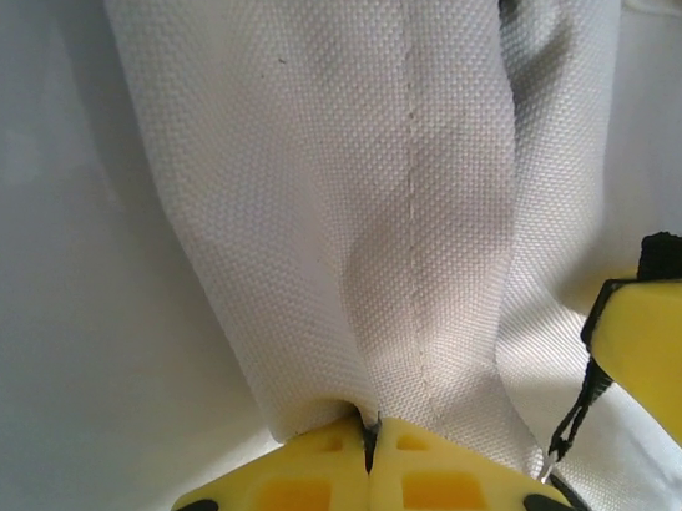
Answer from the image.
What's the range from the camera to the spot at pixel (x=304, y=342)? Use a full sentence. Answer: The camera sees the spot at pixel (x=304, y=342) at a depth of 7.4cm.
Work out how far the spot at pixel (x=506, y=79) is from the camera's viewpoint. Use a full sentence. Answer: In this image, the depth of the spot at pixel (x=506, y=79) is roughly 7.7cm.
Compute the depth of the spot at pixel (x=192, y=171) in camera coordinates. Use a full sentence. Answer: Measured from the camera, the spot at pixel (x=192, y=171) is 6.1cm away.
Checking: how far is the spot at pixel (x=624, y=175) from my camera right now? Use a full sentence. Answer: The camera is separated from the spot at pixel (x=624, y=175) by 11.1cm.
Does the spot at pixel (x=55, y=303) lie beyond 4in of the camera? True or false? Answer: false
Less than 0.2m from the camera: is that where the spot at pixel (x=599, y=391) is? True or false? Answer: true
